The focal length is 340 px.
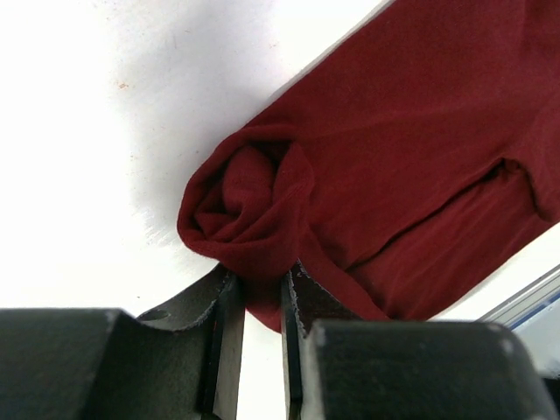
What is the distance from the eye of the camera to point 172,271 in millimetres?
161

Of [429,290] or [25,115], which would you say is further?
[429,290]

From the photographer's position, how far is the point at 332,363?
31mm

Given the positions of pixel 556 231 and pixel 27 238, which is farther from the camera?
pixel 556 231

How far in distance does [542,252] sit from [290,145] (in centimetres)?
30.6

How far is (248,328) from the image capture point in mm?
210

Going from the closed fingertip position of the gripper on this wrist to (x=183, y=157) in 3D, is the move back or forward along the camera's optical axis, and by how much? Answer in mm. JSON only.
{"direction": "back", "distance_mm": 18}

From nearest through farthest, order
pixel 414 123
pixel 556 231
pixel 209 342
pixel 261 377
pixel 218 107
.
pixel 209 342 < pixel 218 107 < pixel 414 123 < pixel 261 377 < pixel 556 231

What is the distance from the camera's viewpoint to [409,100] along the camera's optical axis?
0.14 metres

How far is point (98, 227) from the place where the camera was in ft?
0.44

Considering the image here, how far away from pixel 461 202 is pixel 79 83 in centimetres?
20.2

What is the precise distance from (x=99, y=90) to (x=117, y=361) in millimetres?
98

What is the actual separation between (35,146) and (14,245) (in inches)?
1.65

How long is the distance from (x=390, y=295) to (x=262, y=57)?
0.18m

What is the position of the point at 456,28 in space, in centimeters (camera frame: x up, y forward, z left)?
(7.2, 13.2, -7.0)

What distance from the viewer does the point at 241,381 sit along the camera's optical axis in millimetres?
243

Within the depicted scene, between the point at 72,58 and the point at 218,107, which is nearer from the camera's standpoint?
the point at 72,58

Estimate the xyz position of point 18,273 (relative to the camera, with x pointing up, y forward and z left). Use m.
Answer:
(-0.024, 0.132, 0.101)

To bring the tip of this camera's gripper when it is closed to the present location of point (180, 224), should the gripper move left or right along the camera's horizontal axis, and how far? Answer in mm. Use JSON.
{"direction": "left", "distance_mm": 34}

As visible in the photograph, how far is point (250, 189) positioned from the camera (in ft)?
0.42

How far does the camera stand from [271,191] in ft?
0.44

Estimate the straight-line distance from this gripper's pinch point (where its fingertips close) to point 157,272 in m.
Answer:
0.05

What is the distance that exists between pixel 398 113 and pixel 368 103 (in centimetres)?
1.6

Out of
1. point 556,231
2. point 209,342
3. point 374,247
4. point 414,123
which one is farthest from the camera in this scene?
point 556,231

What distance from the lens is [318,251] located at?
0.18m

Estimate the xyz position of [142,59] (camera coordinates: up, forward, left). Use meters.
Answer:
(0.048, 0.107, 0.043)

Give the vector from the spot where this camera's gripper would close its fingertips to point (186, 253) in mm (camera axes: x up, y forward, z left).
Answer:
(-1, 9, 37)
